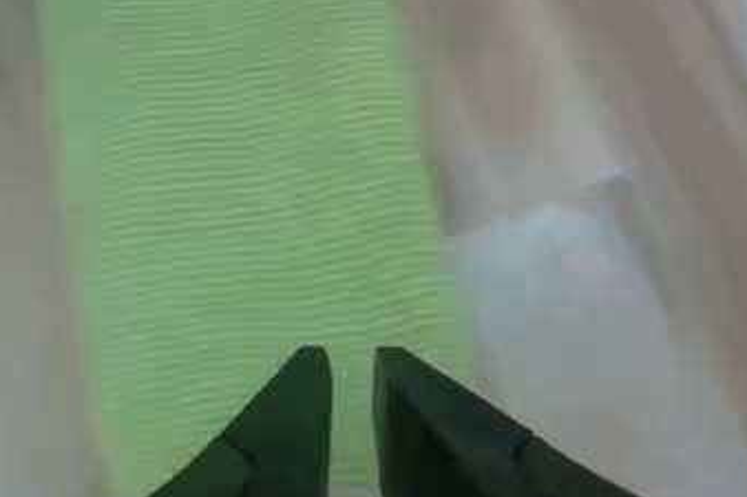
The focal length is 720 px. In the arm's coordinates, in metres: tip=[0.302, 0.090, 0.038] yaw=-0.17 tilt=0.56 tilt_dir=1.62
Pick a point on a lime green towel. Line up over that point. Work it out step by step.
Lime green towel: at (257, 230)
Where the gripper would land: (361, 374)
Error right in the image ~ -0.023 m
Error up in the image ~ 0.033 m
Image right, in the arm's axes = (cos(yaw), sin(yaw)) = (cos(-0.17), sin(-0.17)) = (0.986, -0.169)
Image up, in the arm's axes = (-sin(yaw), cos(yaw)) = (0.169, 0.986)
Move = error right * image right + error up * image up = -0.023 * (0.986, -0.169) + 0.033 * (0.169, 0.986) = (-0.017, 0.036) m
New position = tip + move = (0.302, 0.090) + (-0.017, 0.036) = (0.285, 0.126) m
Length of the move = sqrt((-0.017)**2 + 0.036**2) = 0.040 m
Lined up already (within 0.02 m)? 0.040 >= 0.02, so no
